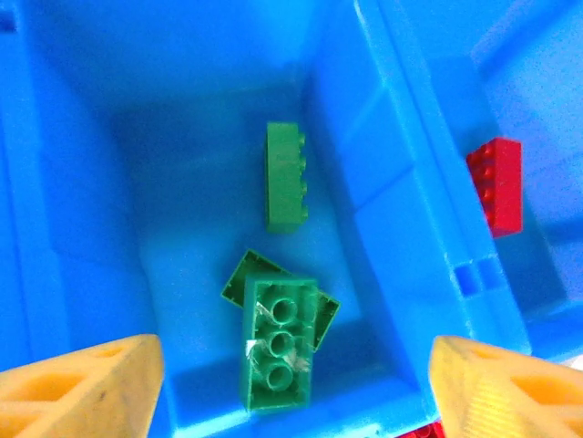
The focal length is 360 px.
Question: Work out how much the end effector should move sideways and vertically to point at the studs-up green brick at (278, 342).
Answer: left: 0.9 cm, then down: 7.3 cm

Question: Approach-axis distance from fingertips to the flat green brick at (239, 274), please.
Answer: 9.8 cm

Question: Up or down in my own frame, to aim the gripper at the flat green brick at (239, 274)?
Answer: down

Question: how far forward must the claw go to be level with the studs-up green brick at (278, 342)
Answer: 6.1 cm

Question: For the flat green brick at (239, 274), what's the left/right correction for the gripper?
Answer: left: 3.4 cm

